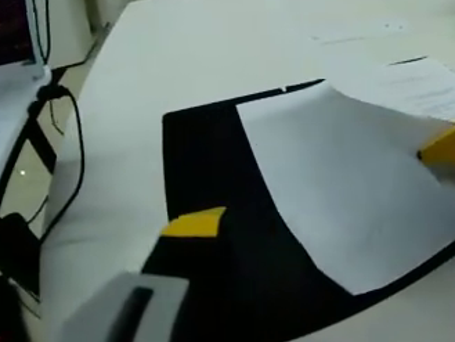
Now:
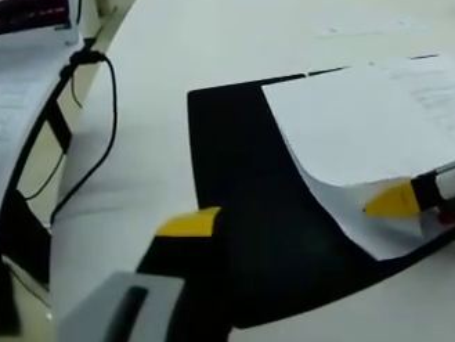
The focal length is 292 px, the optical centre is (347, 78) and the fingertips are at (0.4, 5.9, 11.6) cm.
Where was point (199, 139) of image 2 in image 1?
[173, 163]
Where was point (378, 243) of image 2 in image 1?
[367, 267]
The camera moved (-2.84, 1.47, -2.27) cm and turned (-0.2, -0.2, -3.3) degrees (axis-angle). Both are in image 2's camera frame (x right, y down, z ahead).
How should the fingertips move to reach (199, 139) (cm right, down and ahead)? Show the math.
Match in image 1: (173, 163)
Lens distortion: too large to triangulate
Depth by eye ≈ 30.6 cm
Right of the camera ≈ -17.4 cm
Down from the camera ≈ 7.1 cm
From the fingertips = (right, down, depth) − fingertips = (-17.4, 7.1, 30.6) − (0.4, 5.9, 11.6) = (-17.8, 1.2, 19.0) cm
Between the fingers? no
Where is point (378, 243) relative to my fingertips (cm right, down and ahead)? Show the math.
Match in image 1: (367, 267)
Lens distortion: too large to triangulate
Depth by eye ≈ 22.8 cm
Right of the camera ≈ 2.7 cm
Down from the camera ≈ 14.5 cm
From the fingertips = (right, down, depth) − fingertips = (2.7, 14.5, 22.8) − (0.4, 5.9, 11.6) = (2.3, 8.6, 11.2) cm
Between the fingers? no
